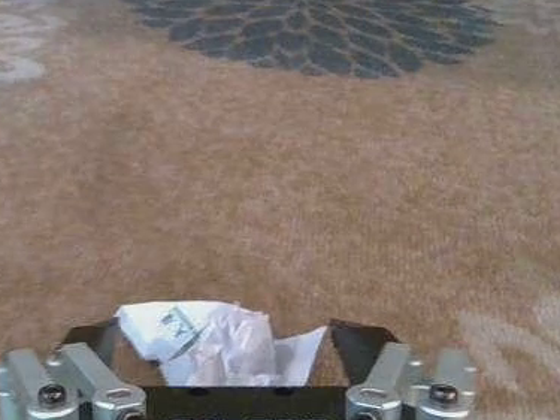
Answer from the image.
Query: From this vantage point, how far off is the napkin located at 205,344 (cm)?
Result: Around 21.8 centimetres
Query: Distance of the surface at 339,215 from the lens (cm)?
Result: Around 33.8 centimetres
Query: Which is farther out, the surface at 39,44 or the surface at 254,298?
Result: The surface at 39,44
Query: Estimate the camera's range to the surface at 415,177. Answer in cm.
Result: Around 37.9 centimetres
